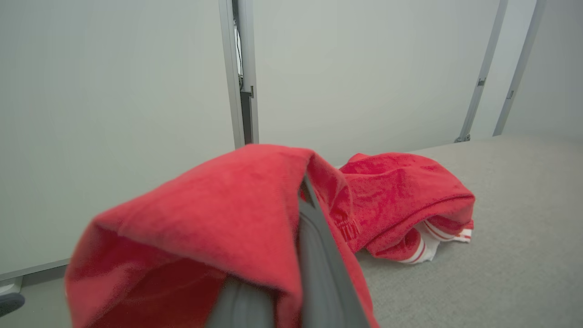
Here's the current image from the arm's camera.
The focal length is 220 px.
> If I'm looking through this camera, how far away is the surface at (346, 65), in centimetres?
71 centimetres.
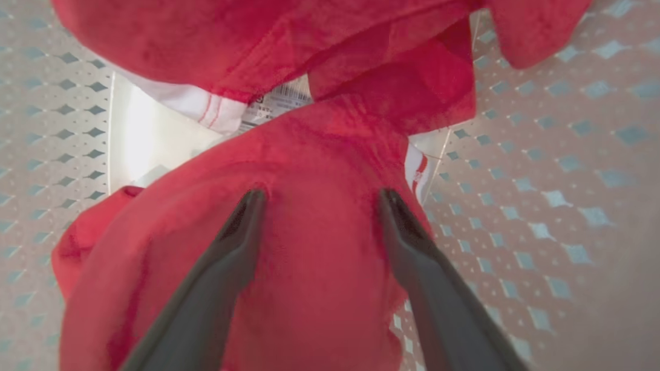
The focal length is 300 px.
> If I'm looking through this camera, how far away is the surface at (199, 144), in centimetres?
18 centimetres.
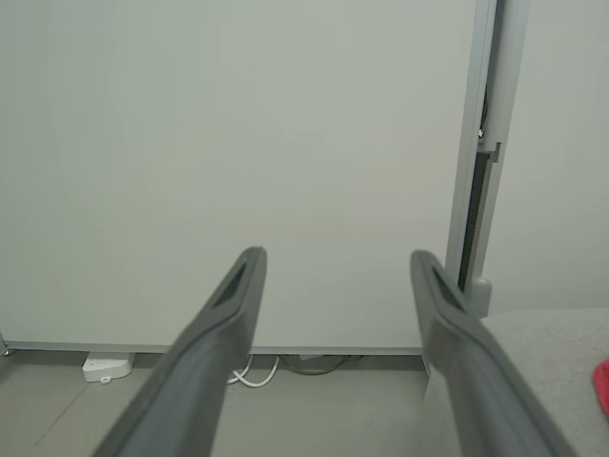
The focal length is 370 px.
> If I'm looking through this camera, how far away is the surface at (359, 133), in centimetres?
60 centimetres.
